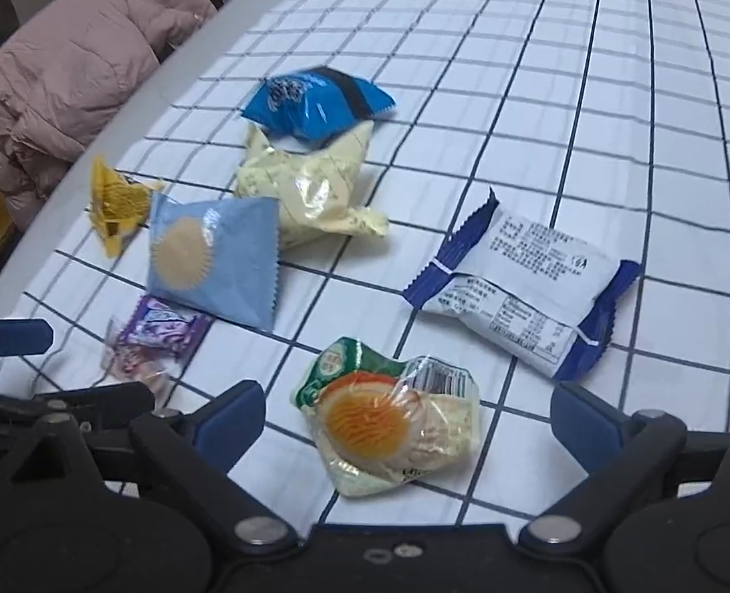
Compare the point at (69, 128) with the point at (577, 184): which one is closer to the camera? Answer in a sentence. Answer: The point at (577, 184) is nearer the lens.
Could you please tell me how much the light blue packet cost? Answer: I'm sorry, but I can't tell the price of the light blue packet from the photo.
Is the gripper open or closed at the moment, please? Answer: The gripper is open, with its jaws spread apart.
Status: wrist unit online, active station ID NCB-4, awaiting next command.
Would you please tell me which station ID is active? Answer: The active station ID is NCB-4.
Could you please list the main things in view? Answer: Wrapped snack packets, a checked cloth, pink padded fabric, gripper
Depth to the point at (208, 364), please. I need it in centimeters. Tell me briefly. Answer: About 22.9 cm from the camera.
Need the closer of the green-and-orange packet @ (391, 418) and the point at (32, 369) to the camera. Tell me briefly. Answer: Closer: the green-and-orange packet @ (391, 418)
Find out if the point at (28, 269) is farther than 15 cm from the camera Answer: Yes
